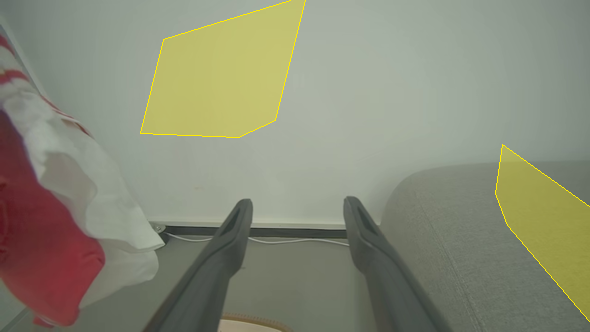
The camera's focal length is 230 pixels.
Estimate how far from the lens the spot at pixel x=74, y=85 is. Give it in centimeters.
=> 61.4 centimetres
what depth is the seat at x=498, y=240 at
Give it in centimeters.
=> 26.1 centimetres
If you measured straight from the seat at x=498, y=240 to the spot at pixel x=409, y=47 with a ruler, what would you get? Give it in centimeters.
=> 39.7 centimetres
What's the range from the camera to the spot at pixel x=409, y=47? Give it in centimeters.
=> 45.7 centimetres
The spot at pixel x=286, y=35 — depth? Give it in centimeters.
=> 48.0 centimetres
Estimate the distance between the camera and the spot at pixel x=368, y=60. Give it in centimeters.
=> 48.2 centimetres
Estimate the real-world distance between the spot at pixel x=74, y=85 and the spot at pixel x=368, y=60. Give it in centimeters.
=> 78.6 centimetres
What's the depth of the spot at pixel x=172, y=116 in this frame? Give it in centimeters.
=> 62.5 centimetres
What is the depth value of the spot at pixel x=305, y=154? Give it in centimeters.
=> 62.9 centimetres
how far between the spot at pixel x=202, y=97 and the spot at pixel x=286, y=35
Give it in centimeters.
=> 26.1 centimetres
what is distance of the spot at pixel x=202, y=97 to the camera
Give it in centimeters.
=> 58.4 centimetres
